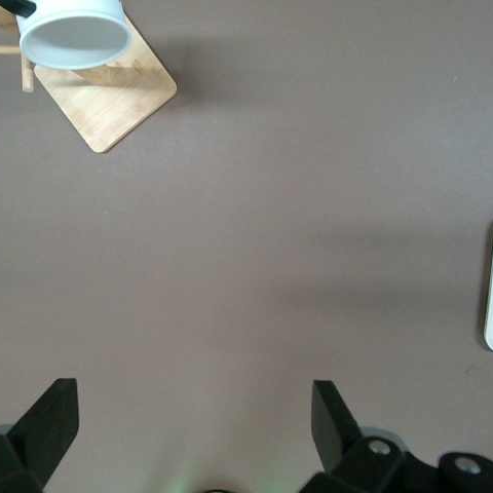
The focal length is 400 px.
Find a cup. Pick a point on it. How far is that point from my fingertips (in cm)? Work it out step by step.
Where the fingertips would meet: pixel (195, 401), depth ≈ 16.4 cm
Cup: pixel (50, 41), depth ≈ 33.7 cm
Forward = object depth − fingertip depth = 33.7 − 16.4 = 17.3 cm
Right of the fingertips ≈ -13.4 cm
Down from the fingertips ≈ -24.1 cm
Straight-line distance = √(forward² + right² + down²) = √(17.3² + (-13.4)² + (-24.1)²) = 32.6 cm
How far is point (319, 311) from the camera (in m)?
0.630
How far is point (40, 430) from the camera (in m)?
0.121
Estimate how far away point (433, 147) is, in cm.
57.4
